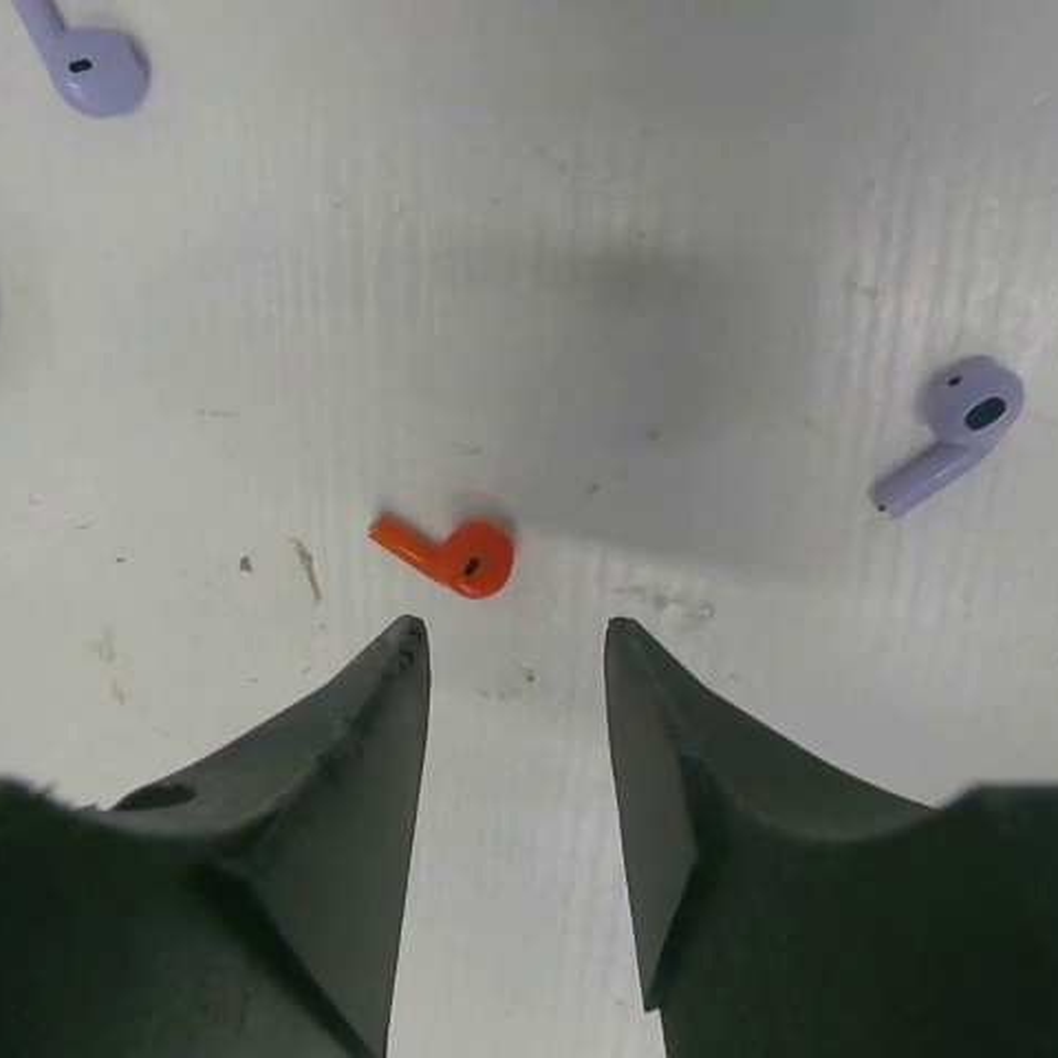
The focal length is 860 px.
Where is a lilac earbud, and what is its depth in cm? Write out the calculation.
Pixel: (975, 397)
Edges: (884, 513), (1001, 366)
Span in the image = sqrt((1001 - 884)**2 + (513 - 366)**2) = 188 px
True span ~ 3.2 cm
Distance from the camera = focal length * true span / span in the image = 860 * 3.2 / 188 = 14.6 cm
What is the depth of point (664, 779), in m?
0.090
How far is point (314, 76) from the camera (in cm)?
16.0
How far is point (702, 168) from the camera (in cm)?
15.0
